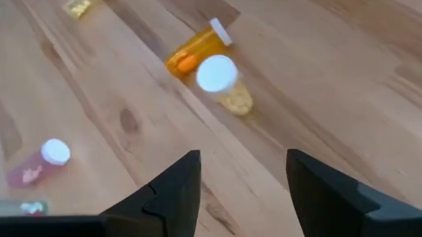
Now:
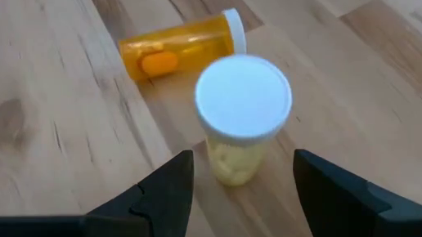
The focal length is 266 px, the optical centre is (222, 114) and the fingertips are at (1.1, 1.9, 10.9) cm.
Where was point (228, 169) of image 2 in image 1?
[236, 107]
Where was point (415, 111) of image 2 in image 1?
[346, 37]
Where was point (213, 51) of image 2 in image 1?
[213, 45]
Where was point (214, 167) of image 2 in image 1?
[230, 110]
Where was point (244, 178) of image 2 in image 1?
[247, 109]
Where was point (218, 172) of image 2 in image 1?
[232, 111]
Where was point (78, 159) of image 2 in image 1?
[166, 129]
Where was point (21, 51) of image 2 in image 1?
[117, 82]
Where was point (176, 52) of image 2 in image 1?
[194, 54]
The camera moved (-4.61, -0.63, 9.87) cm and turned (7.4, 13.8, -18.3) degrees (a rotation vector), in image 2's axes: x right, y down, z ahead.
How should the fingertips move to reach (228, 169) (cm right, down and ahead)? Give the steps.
Same point in image 1: (236, 107)
Lens distortion: small
With the camera's turn undone = (236, 107) rotated by (-7.4, -13.8, 18.3) degrees = (168, 136)
Disparity in x = 168 − 228 = -60 px
Pixels from centre = 168 − 222 = -54 px
Depth = (focal length × move right − pixels from centre × move ahead) ÷ disparity = (266 × (-4.61) − (-54) × 9.87) ÷ (-60) = (-1226.26 − (-532.98)) ÷ (-60) = -693.28 ÷ (-60) = 11.6 cm
Right of the camera = (x − centre x) × depth ÷ focal length = (228 − 222) × 11.6 ÷ 266 = 0.3 cm
Down from the camera = (y − centre y) × depth ÷ focal length = (169 − 114) × 11.6 ÷ 266 = 2.4 cm
From the fingertips = (right, down, depth) − fingertips = (0.3, 2.4, 11.6) − (1.1, 1.9, 10.9) = (-0.8, 0.5, 0.7) cm
Between the fingers? yes
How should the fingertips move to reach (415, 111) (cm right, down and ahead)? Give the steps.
Same point in image 1: (346, 37)
Lens distortion: small
With the camera's turn undone = (346, 37) rotated by (-7.4, -13.8, 18.3) degrees = (284, 106)
Disparity in x = 284 − 415 = -131 px
Pixels from centre = 284 − 222 = 62 px
Depth = (focal length × move right − pixels from centre × move ahead) ÷ disparity = (266 × (-4.61) − 62 × 9.87) ÷ (-131) = (-1226.26 − 611.94) ÷ (-131) = -1838.2 ÷ (-131) = 14.0 cm
Right of the camera = (x − centre x) × depth ÷ focal length = (415 − 222) × 14.0 ÷ 266 = 10.2 cm
Down from the camera = (y − centre y) × depth ÷ focal length = (111 − 114) × 14.0 ÷ 266 = -0.2 cm
From the fingertips = (right, down, depth) − fingertips = (10.2, -0.2, 14.0) − (1.1, 1.9, 10.9) = (9.1, -2.1, 3.1) cm
Between the fingers? no
